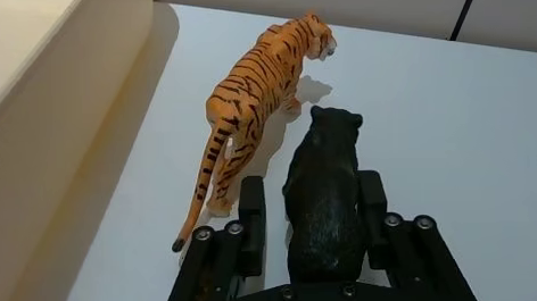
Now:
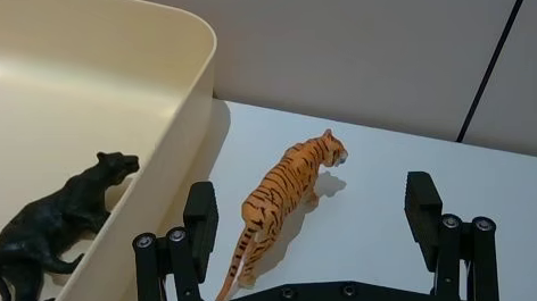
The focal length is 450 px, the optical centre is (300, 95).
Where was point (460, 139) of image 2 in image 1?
[454, 36]
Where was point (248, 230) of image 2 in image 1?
[219, 131]
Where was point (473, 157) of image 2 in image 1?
[473, 54]
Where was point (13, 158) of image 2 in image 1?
out of view
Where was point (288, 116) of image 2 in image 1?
[251, 19]
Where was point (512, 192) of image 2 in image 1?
[521, 89]
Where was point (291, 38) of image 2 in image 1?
out of view
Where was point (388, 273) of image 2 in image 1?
[395, 186]
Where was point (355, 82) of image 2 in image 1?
out of view
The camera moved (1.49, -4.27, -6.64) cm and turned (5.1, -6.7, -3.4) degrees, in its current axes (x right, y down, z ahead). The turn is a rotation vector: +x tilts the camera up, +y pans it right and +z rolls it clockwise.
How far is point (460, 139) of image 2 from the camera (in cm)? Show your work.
Same point in image 1: (454, 36)
Lens distortion: small
Corrected for the turn = (454, 36) rotated by (-5.1, 6.7, 3.4) degrees = (516, 86)
Parallax in x = 516 − 460 = 56 px
Pixels from centre = 516 − 300 = 216 px
Depth = (focal length × move right − pixels from centre × move ahead) / parallax = (450 × 1.49 − 216 × (-6.64)) / 56 = (670.5 − (-1434.24)) / 56 = 2104.74 / 56 = 37.6 cm
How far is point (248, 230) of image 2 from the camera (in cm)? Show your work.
Same point in image 1: (219, 131)
Lens distortion: small
Corrected for the turn = (219, 131) rotated by (-5.1, 6.7, 3.4) degrees = (269, 168)
Parallax in y = 168 − 230 = -62 px
Pixels from centre = 168 − 95 = 73 px
Depth = (focal length × move down − pixels from centre × move ahead) / parallax = (450 × (-4.27) − 73 × (-6.64)) / (-62) = (-1921.5 − (-484.72)) / (-62) = -1436.78 / (-62) = 23.2 cm
